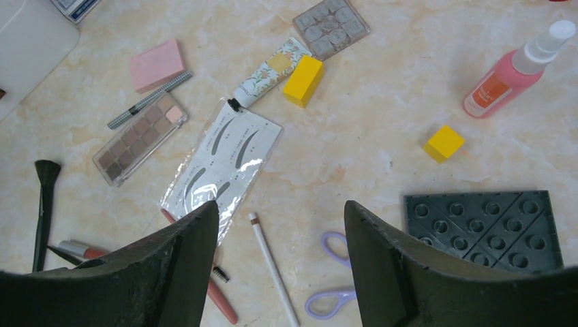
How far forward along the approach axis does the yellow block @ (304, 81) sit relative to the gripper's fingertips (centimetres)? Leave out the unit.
20.0
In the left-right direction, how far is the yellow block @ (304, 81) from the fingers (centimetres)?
right 2.1
